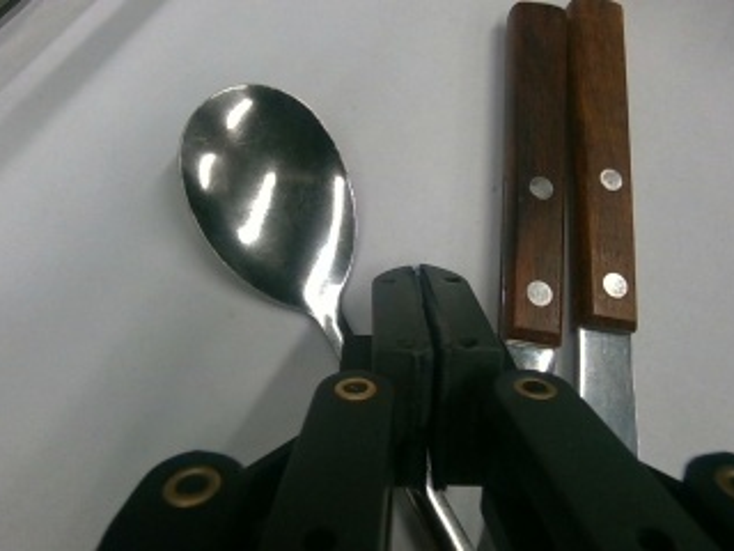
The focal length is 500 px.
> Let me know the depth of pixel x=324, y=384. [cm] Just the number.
6.8
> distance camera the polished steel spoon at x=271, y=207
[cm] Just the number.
9.5
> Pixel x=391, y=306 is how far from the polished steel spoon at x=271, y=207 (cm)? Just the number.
3.0
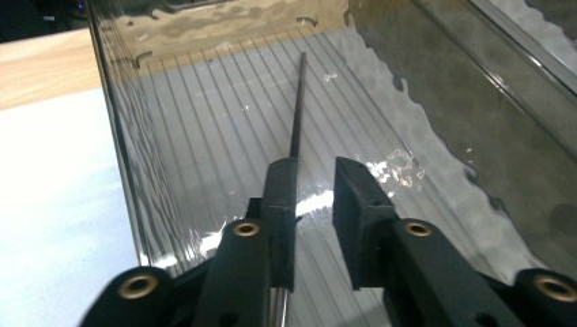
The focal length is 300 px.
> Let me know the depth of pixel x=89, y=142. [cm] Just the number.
18.3
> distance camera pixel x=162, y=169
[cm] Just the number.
17.7
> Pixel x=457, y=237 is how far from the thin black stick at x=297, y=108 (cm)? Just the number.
12.8
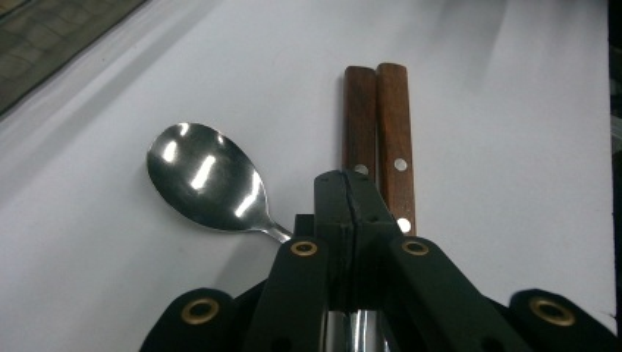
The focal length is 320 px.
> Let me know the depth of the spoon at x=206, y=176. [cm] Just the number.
12.1
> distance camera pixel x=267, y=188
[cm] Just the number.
13.7
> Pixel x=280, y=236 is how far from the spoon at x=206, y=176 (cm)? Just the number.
3.7
